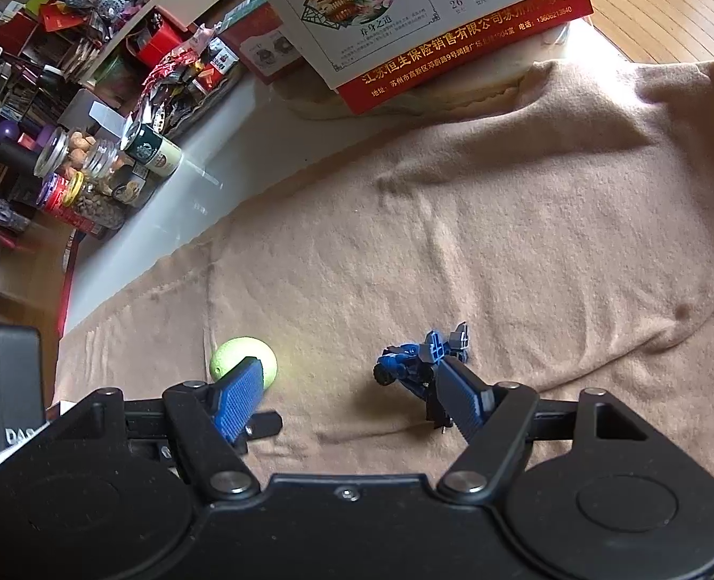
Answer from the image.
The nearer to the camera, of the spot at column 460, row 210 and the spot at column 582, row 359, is the spot at column 582, row 359.
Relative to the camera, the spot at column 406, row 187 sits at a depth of 0.298 metres.
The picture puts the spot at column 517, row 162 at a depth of 0.257 metres.
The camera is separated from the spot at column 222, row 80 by 0.475 metres.
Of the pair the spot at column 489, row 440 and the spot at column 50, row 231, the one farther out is the spot at column 50, row 231.
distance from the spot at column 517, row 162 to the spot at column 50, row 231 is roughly 2.470 metres
